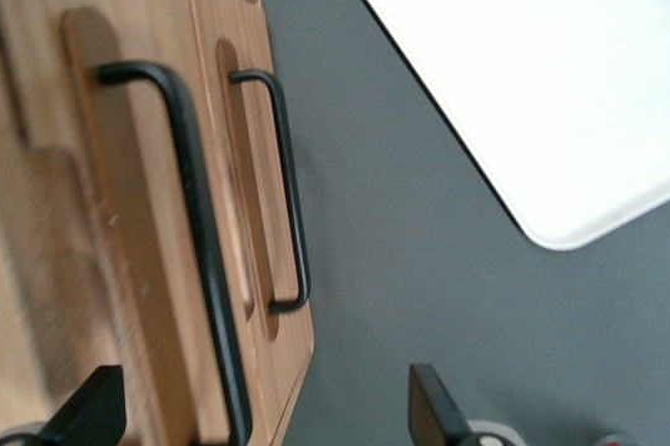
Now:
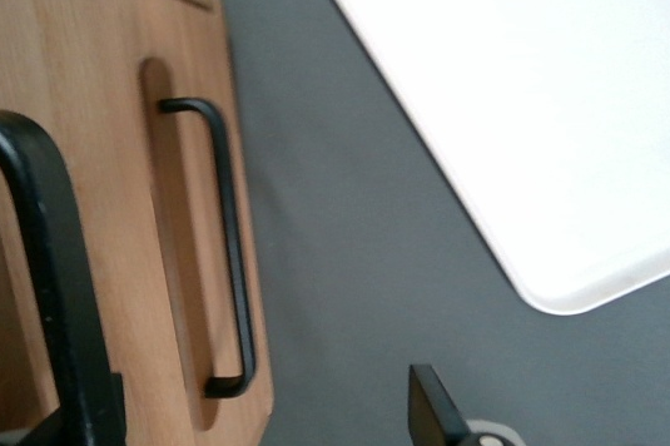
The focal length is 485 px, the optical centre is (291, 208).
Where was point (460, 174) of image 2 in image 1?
[469, 133]
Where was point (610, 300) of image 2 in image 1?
[603, 235]
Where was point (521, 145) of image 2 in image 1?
[520, 106]
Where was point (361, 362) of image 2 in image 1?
[390, 303]
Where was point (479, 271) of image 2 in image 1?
[489, 216]
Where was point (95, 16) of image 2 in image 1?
[191, 6]
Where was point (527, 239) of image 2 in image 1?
[529, 187]
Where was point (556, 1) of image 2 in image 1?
out of view
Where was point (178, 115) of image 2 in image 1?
[242, 86]
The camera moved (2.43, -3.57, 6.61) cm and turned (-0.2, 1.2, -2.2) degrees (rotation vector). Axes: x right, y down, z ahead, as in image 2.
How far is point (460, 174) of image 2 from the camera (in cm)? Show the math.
In image 1: (469, 133)
Lens distortion: small
Corrected for the turn = (469, 133) rotated by (0.2, -1.2, 2.2) degrees = (460, 138)
Parallax in y = 138 - 174 = -36 px
Pixels from centre = 138 - 208 = -70 px
Depth = (focal length × move down - pixels from centre × move ahead) / parallax = (485 × (-3.57) - (-70) × 6.61) / (-36) = (-1731.45 - (-462.7)) / (-36) = -1268.75 / (-36) = 35.2 cm
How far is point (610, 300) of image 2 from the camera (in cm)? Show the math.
In image 1: (603, 235)
Lens distortion: small
Corrected for the turn = (603, 235) rotated by (0.2, -1.2, 2.2) degrees = (588, 245)
Parallax in y = 245 - 300 = -55 px
Pixels from centre = 245 - 208 = 37 px
Depth = (focal length × move down - pixels from centre × move ahead) / parallax = (485 × (-3.57) - 37 × 6.61) / (-55) = (-1731.45 - 244.57) / (-55) = -1976.02 / (-55) = 35.9 cm
